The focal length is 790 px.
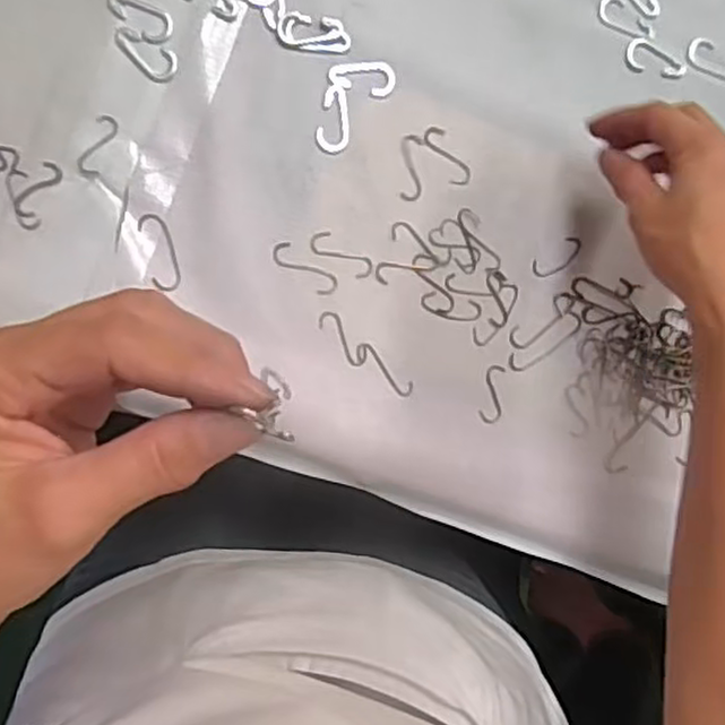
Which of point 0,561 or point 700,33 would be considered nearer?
point 0,561

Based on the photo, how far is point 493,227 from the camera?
469 millimetres

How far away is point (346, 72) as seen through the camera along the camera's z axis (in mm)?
461

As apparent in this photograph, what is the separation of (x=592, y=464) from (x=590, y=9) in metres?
0.270

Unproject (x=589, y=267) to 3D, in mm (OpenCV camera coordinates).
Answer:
(138, -57, 472)

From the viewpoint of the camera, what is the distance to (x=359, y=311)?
0.466 meters

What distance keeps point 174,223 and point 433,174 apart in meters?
0.150

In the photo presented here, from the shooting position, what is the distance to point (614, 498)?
0.470 metres

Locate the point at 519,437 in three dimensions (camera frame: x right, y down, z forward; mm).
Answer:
(96, 45, 474)

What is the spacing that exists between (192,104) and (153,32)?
43mm

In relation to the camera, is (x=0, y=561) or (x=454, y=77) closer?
(x=0, y=561)

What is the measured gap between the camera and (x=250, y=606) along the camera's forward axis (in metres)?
0.405

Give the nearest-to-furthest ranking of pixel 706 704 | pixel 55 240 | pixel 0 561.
pixel 0 561 → pixel 706 704 → pixel 55 240

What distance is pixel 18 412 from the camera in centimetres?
21.5

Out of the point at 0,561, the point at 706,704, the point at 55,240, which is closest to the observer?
the point at 0,561

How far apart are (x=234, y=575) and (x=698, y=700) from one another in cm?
24.3

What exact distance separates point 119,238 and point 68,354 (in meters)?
0.262

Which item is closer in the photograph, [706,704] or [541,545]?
[706,704]

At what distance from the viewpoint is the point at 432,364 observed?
47.0cm

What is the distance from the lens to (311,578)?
1.410 feet

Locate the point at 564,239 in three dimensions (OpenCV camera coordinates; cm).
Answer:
(12.3, -7.4, 47.3)

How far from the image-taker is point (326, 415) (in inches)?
18.24

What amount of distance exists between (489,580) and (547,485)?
82.3 centimetres
